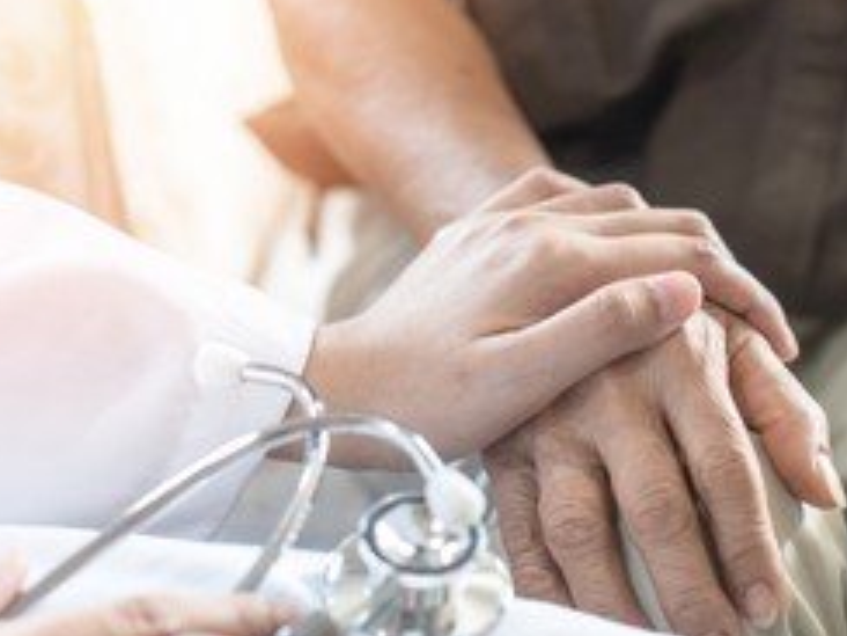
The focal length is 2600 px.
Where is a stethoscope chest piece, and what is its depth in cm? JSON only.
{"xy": [414, 582], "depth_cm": 65.0}
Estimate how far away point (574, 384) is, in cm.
78.0
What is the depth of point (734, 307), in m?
0.81
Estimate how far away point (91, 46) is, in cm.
92.6
